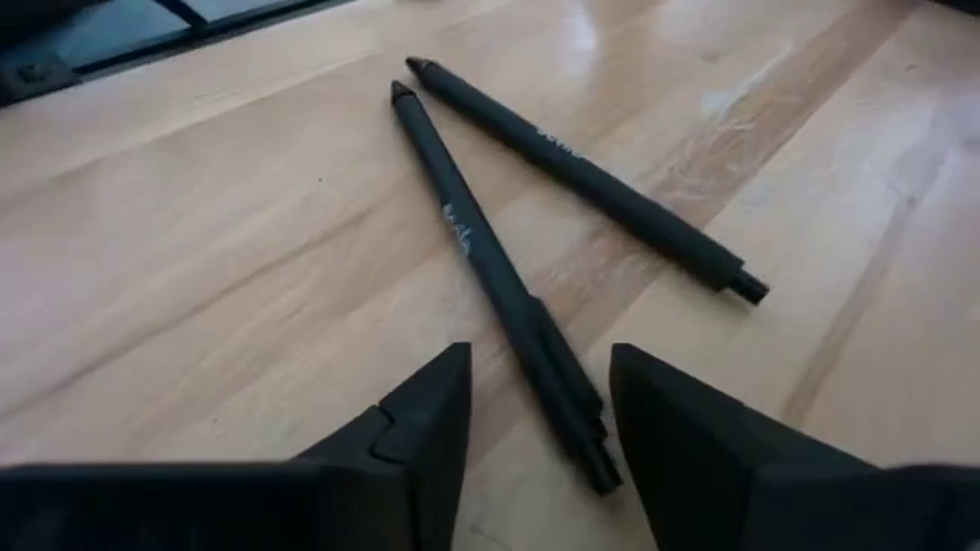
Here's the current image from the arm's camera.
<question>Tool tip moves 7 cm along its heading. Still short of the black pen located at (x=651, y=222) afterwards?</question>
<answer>no</answer>
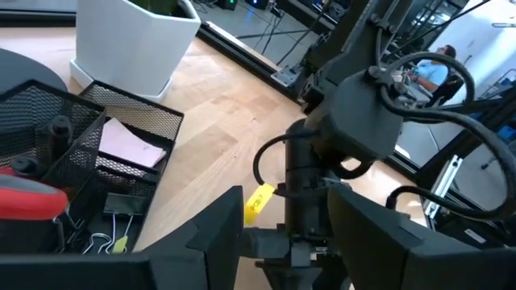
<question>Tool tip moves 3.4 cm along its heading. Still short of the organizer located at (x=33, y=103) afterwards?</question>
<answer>yes</answer>
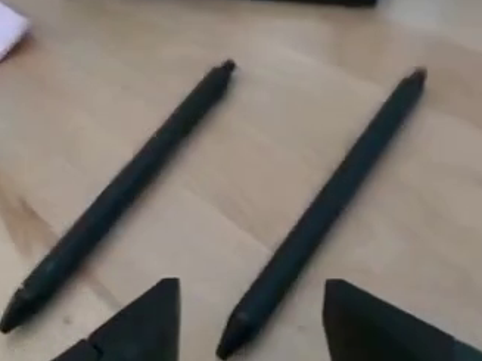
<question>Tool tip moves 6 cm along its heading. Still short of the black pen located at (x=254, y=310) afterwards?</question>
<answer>no</answer>
